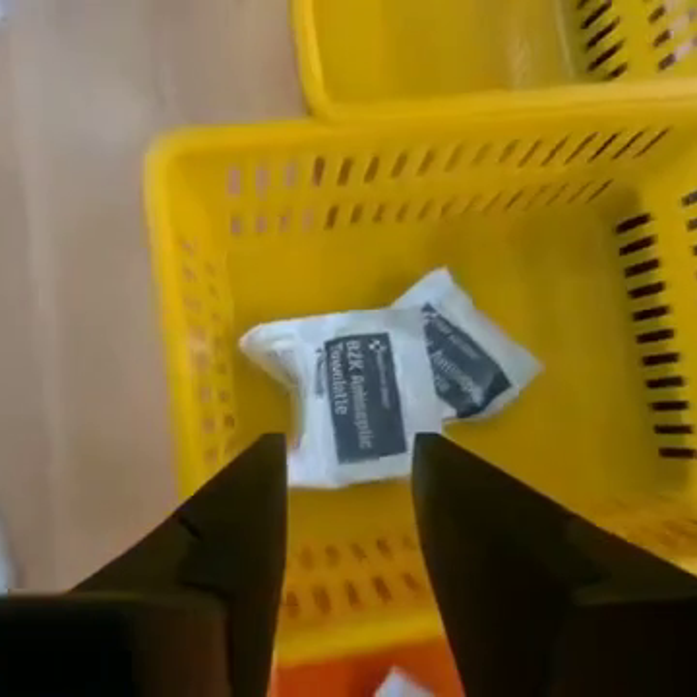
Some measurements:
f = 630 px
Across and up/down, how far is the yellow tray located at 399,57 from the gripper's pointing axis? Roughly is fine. Move 2 centimetres right and 7 centimetres up.
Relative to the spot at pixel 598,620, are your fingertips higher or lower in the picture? In the picture, the fingertips appear higher than the spot at pixel 598,620.
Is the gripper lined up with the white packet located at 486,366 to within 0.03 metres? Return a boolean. False
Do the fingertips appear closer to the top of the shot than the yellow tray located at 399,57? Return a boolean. False.
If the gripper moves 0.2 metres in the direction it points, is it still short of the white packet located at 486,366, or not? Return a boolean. False
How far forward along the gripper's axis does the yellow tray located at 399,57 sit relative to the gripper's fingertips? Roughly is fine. Approximately 13 centimetres.
